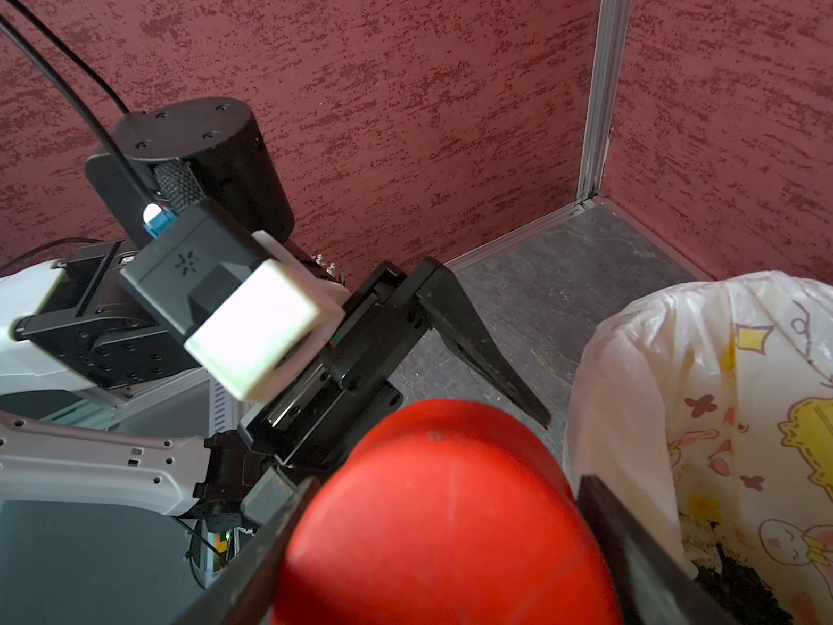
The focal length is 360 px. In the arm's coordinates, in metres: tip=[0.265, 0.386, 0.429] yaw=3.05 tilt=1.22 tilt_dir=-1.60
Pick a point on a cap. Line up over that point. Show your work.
Cap: pixel (449, 527)
Where the gripper would land: (447, 503)
Gap right in the picture ≈ 0.006 m
Gap up in the picture ≈ -0.012 m
Picture right, in the arm's axes = (cos(yaw), sin(yaw)) = (cos(3.05), sin(3.05)) = (-0.996, 0.091)
Picture up, in the arm's axes = (-sin(yaw), cos(yaw)) = (-0.091, -0.996)
Move = gap right × picture right + gap up × picture up = 0.006 × (-0.996, 0.091) + (-0.012) × (-0.091, -0.996) = (-0.005, 0.012) m
Goal = tip + move = (0.265, 0.386) + (-0.005, 0.012) = (0.260, 0.398) m
Length of the move = √((-0.005)² + 0.012²) = 0.013 m
Already lined up (within 0.02 m)? 0.013 < 0.02, so yes
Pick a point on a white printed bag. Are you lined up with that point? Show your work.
White printed bag: pixel (770, 374)
Where the gripper would land: (447, 503)
Gap right in the picture ≈ 0.195 m
Gap up in the picture ≈ 0.103 m
Picture right, in the arm's axes = (cos(yaw), sin(yaw)) = (cos(3.05), sin(3.05)) = (-0.996, 0.091)
Picture up, in the arm's axes = (-sin(yaw), cos(yaw)) = (-0.091, -0.996)
Move = gap right × picture right + gap up × picture up = 0.195 × (-0.996, 0.091) + 0.103 × (-0.091, -0.996) = (-0.204, -0.085) m
Goal = tip + move = (0.265, 0.386) + (-0.204, -0.085) = (0.061, 0.301) m
Length of the move = √((-0.204)² + (-0.085)²) = 0.221 m
Lined up (within 0.02 m)? 0.221 ≥ 0.02, so no
